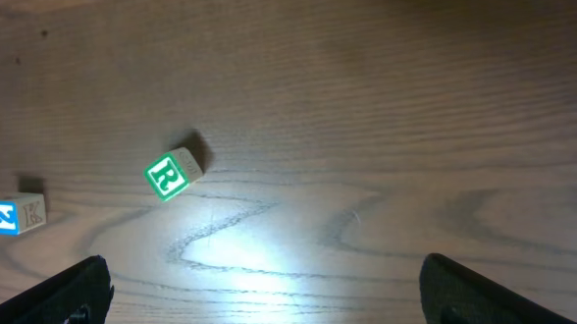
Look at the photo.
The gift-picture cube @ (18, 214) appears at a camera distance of 27 centimeters.
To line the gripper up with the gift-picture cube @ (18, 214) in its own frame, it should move 21 centimeters left and 8 centimeters down.
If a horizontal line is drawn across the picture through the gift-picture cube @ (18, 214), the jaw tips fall below it.
